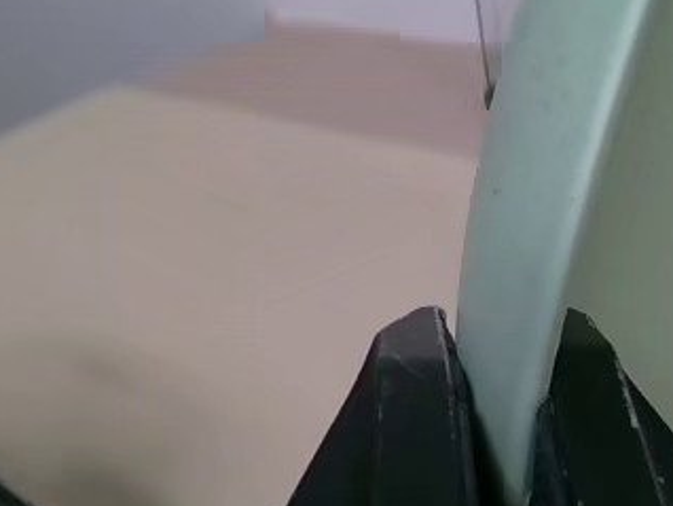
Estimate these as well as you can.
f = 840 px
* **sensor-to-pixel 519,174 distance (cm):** 6.6
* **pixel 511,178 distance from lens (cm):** 6.7
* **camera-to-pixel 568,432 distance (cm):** 6.3
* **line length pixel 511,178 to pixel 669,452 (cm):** 2.5
